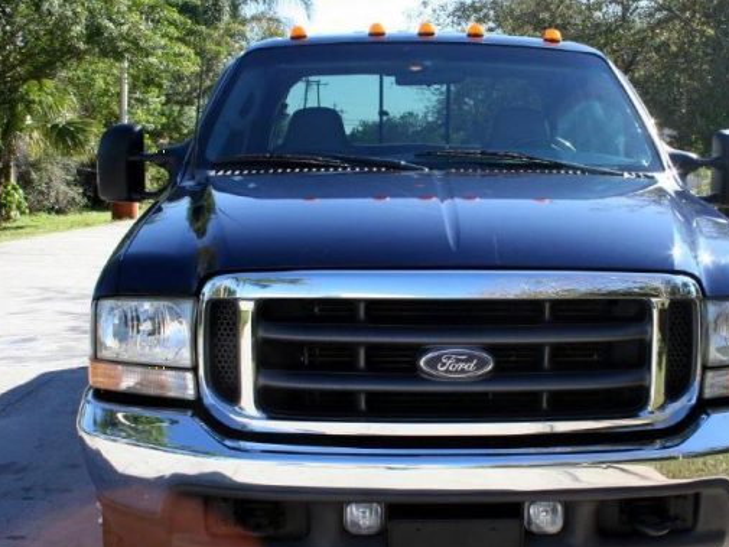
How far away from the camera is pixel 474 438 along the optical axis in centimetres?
276

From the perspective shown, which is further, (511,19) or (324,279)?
(511,19)

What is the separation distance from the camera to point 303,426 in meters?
2.78

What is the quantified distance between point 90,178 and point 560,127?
28361mm

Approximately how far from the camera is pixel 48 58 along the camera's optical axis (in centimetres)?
1994

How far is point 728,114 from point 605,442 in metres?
9.70

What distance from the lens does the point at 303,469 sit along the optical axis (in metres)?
2.67

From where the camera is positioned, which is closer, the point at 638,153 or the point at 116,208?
the point at 638,153

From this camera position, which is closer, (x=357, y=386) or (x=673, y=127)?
(x=357, y=386)

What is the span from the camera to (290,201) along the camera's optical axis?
3260 mm

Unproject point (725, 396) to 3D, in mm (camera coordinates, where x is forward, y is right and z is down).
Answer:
(2880, 997, 339)

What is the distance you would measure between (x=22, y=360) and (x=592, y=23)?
10.3 metres

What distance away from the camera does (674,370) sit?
2.85 meters

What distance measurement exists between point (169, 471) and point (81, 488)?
92.6 inches

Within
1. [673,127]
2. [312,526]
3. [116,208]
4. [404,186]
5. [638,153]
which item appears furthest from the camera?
[116,208]

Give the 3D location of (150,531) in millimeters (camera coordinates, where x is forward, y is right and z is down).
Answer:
(2829, -559, 679)

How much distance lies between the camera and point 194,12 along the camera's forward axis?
35.5 meters

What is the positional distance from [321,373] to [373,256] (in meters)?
0.34

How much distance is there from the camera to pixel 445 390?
9.11 feet

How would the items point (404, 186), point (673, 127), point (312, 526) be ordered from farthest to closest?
point (673, 127) → point (404, 186) → point (312, 526)

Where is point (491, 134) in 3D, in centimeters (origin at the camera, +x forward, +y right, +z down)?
(410, 49, -54)

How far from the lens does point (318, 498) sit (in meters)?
2.66

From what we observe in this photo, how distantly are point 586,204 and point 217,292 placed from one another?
46.5 inches
